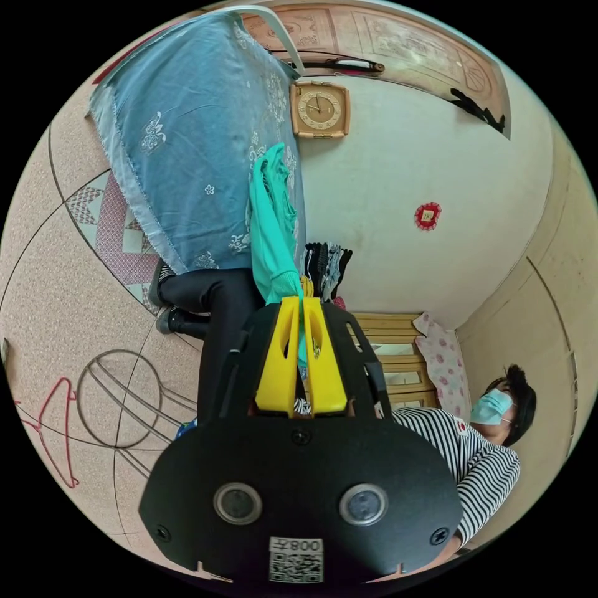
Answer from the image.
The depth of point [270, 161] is 54.1 centimetres.
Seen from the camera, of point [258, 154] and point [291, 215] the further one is point [291, 215].
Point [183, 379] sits 93.2 centimetres from the camera.
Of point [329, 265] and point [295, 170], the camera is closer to point [295, 170].
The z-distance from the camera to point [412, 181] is 116.3 centimetres.
